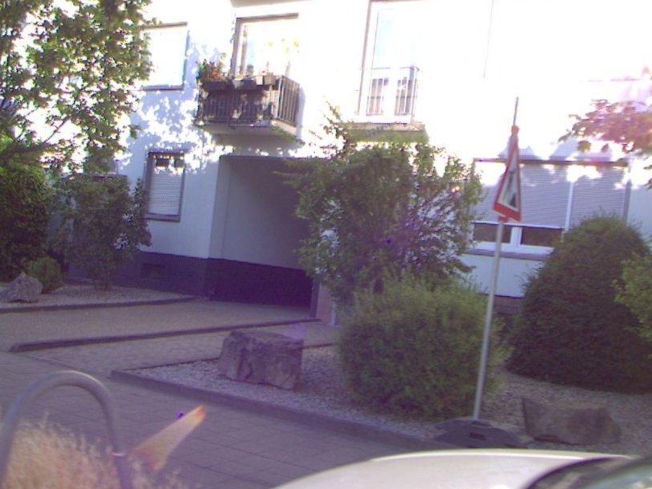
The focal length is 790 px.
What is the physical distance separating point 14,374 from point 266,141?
9797 millimetres

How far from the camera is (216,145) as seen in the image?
1799 cm

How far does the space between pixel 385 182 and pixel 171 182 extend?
394 inches

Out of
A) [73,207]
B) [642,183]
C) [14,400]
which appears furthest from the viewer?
[73,207]

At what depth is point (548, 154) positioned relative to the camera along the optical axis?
13887 millimetres

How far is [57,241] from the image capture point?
56.3ft

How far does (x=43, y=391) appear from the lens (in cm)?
763

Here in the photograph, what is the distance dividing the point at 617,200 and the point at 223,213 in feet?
28.5

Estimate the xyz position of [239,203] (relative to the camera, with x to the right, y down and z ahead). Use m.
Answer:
(-2.03, -0.91, 18.76)

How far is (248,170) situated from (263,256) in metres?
2.11

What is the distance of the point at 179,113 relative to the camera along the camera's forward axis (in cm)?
1862

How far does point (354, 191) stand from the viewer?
993cm

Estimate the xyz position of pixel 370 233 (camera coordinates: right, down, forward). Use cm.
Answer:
(57, -13, 1033)

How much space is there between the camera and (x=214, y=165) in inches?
708

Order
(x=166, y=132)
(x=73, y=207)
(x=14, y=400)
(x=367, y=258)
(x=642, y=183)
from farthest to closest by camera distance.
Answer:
(x=73, y=207), (x=166, y=132), (x=642, y=183), (x=367, y=258), (x=14, y=400)

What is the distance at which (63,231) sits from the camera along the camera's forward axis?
16.6m

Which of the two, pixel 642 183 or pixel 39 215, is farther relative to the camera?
pixel 39 215

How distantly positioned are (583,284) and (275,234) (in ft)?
34.8

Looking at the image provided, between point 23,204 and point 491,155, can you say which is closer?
point 491,155

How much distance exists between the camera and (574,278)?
1093 cm

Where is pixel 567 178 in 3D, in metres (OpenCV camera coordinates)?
(4.17, -1.09, 13.82)

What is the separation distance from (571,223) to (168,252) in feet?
30.3

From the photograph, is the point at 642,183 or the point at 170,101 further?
the point at 170,101
